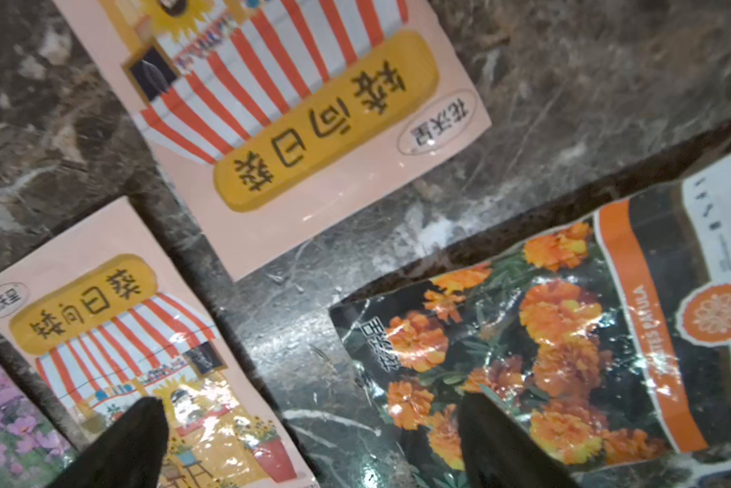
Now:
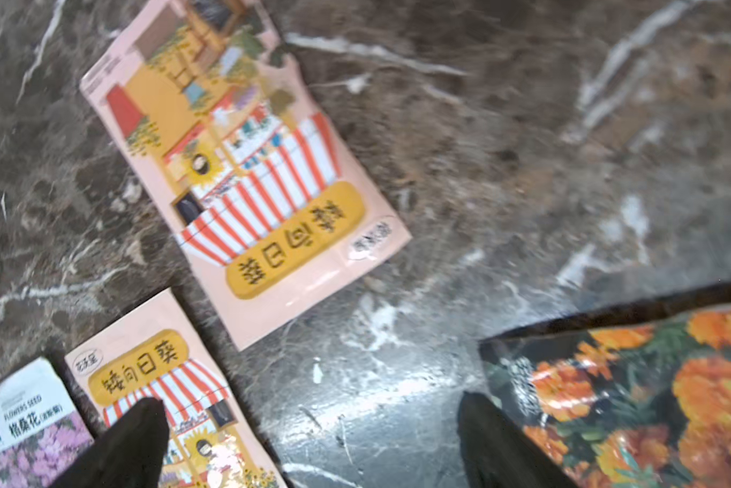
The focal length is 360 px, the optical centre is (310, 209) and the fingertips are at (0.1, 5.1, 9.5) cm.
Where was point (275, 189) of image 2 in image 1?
[298, 44]
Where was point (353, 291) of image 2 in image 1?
[397, 200]
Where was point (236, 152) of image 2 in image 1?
out of view
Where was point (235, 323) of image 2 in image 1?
[227, 244]
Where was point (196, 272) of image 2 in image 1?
[167, 174]
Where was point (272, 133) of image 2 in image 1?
out of view
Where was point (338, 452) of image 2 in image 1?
[355, 395]
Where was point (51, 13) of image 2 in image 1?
out of view
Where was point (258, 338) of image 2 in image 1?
[259, 265]
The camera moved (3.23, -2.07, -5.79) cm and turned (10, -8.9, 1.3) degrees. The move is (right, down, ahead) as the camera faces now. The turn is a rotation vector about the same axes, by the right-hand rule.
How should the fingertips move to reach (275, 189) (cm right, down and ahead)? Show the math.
Match in image 1: (298, 44)
Lens distortion: small
With the camera's turn undone = (298, 44) rotated by (-10, 8.9, -1.3) degrees = (350, 114)
Disparity in x = 350 - 275 = 75 px
Pixels from centre = 350 - 310 = 40 px
Depth = (focal length * move right - pixels from centre * move ahead) / disparity = (360 * 3.23 - 40 * (-5.79)) / 75 = (1162.8 - (-231.6)) / 75 = 1394.4 / 75 = 18.6 cm
Right of the camera = (x - centre x) * depth / focal length = (275 - 310) * 18.6 / 360 = -1.8 cm
Down from the camera = (y - centre y) * depth / focal length = (189 - 209) * 18.6 / 360 = -1.0 cm
Offset = (right, down, depth) - fingertips = (-1.8, -1.0, 18.6) - (0.1, 5.1, 9.5) = (-1.9, -6.1, 9.1) cm
Between the fingers? no
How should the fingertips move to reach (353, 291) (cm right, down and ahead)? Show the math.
Match in image 1: (397, 200)
Lens distortion: small
With the camera's turn undone = (397, 200) rotated by (-10, 8.9, -1.3) degrees = (461, 262)
Disparity in x = 461 - 353 = 108 px
Pixels from centre = 461 - 310 = 151 px
Depth = (focal length * move right - pixels from centre * move ahead) / disparity = (360 * 3.23 - 151 * (-5.79)) / 108 = (1162.8 - (-874.29)) / 108 = 2037.09 / 108 = 18.9 cm
Right of the camera ~ 2.2 cm
Down from the camera ~ 4.0 cm
Offset = (right, down, depth) - fingertips = (2.2, 4.0, 18.9) - (0.1, 5.1, 9.5) = (2.1, -1.1, 9.4) cm
Between the fingers? no
